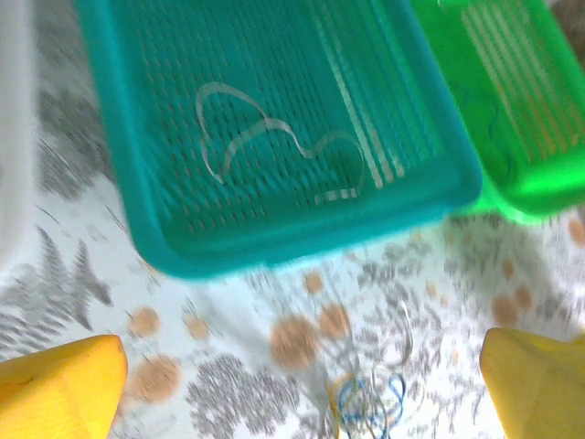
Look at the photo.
the teal basket at (281,132) approach depth from the gripper tips (inches): 10.8
the white basket at (16,25) vertical displacement from gripper boresight, wrist camera (inches): up by 3.5
the teal basket at (281,132) lateral position vs fingertips (inches): left by 0.7
lateral correction for the white basket at (16,25): left
